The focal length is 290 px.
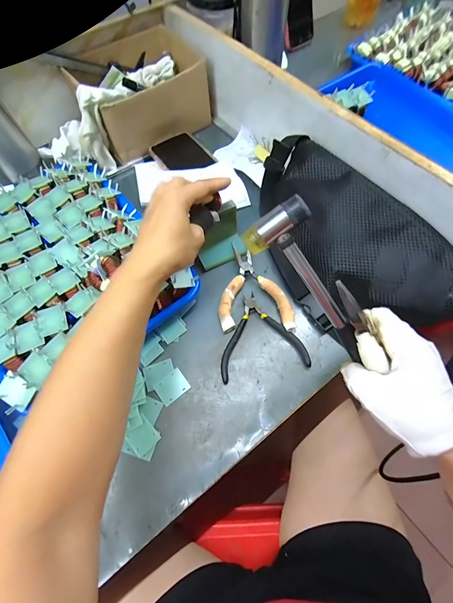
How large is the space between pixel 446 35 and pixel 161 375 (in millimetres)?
865

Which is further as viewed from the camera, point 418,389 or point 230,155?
point 230,155

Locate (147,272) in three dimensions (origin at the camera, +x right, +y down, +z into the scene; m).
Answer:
(-0.070, -0.026, 0.260)

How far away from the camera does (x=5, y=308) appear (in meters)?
0.34

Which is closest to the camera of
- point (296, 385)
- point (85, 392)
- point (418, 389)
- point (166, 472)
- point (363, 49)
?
point (85, 392)

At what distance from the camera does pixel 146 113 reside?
452mm

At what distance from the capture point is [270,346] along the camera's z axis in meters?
0.35

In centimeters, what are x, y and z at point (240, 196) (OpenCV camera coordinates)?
(2.1, -16.2, 45.1)

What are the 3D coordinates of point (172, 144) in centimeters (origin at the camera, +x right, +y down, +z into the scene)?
(-9.6, -28.2, 52.6)

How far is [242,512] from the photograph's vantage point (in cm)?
52.2

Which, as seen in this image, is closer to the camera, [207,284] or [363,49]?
[207,284]

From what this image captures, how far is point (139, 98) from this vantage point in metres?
0.43

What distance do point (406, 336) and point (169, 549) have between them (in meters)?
0.61

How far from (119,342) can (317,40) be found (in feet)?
3.26

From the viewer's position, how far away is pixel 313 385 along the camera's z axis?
1.104 ft

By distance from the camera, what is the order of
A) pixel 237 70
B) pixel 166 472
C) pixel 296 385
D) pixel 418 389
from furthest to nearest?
pixel 237 70 → pixel 296 385 → pixel 166 472 → pixel 418 389

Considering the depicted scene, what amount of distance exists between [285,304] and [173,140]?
374mm

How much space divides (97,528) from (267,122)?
0.52 meters

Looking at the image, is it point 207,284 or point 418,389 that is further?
point 207,284

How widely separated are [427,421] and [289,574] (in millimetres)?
358

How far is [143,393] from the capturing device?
331mm

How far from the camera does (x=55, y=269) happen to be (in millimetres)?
371

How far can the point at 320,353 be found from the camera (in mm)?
350
